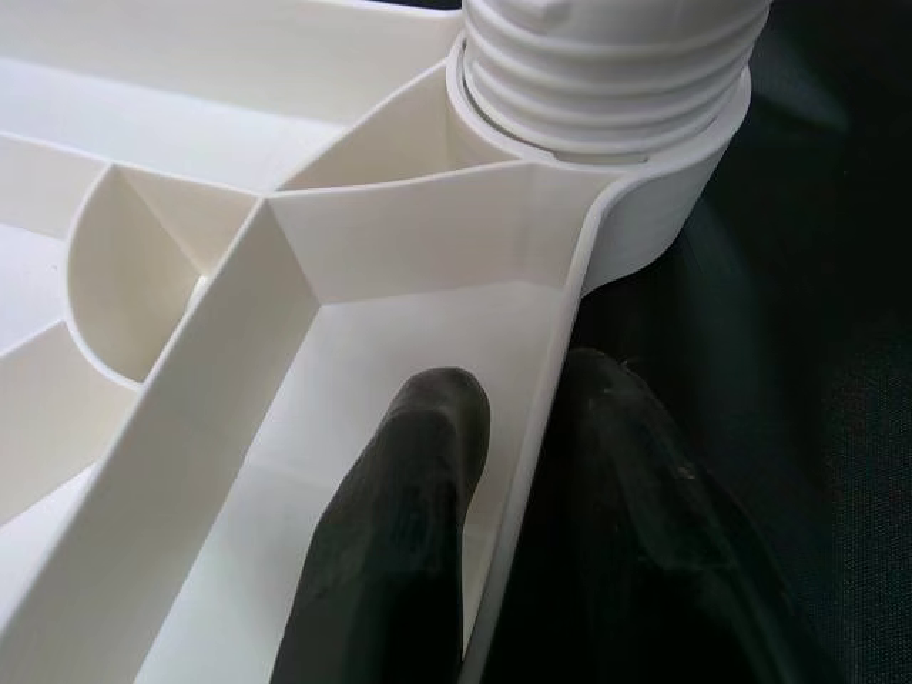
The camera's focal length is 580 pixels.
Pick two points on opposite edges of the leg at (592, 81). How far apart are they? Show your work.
Physical size ≈ 4.4 cm
Edge pixels: (462, 81), (738, 81)
Size in the image = 738 − 462 = 276 px
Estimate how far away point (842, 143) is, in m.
0.140
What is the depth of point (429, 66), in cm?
13.6
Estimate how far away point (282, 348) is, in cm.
12.7
